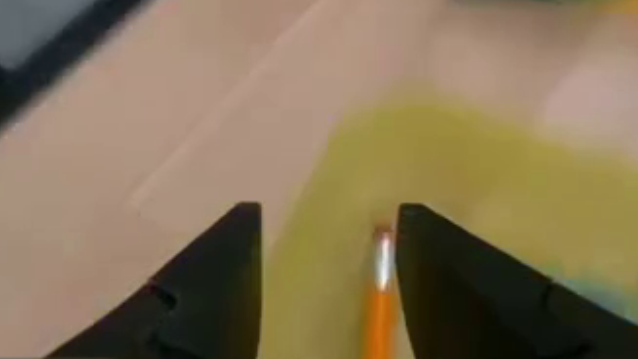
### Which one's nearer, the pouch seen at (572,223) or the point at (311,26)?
The pouch seen at (572,223).

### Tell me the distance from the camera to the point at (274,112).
Approx. 21.5 cm.

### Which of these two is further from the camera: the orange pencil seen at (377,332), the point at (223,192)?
The point at (223,192).

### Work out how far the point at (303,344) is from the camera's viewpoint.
Approx. 17.4 cm.

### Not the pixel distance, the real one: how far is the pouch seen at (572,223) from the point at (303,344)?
Approx. 8.5 cm.

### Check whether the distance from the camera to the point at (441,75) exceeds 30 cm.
No.

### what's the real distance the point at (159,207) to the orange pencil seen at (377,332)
Approx. 7.7 cm.

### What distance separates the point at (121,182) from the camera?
Approx. 20.2 cm.

